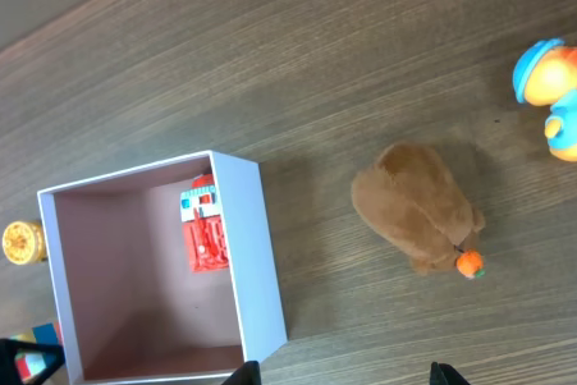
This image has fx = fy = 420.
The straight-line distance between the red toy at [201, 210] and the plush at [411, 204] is 19.1 cm.
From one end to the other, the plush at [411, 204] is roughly 10.2 cm.
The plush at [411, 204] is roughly 7.1 cm across.
